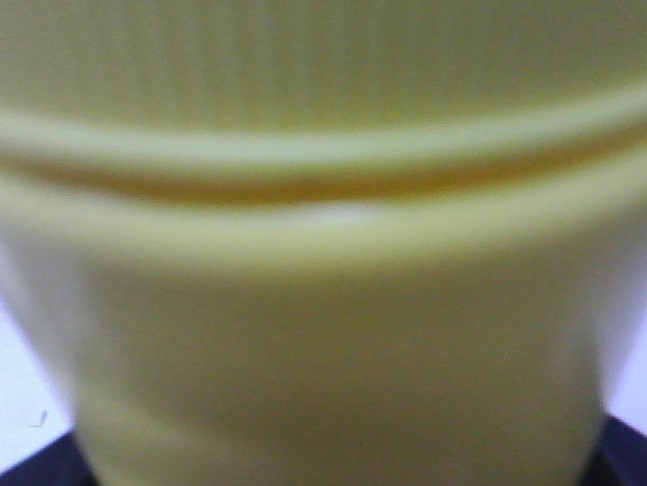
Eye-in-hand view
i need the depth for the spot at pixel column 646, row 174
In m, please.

about 0.331 m

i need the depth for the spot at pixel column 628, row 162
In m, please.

about 0.332 m

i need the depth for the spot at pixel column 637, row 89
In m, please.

about 0.334 m

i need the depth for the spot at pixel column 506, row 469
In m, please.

about 0.069 m

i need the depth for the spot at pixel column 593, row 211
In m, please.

about 0.318 m

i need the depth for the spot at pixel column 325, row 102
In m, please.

about 0.284 m

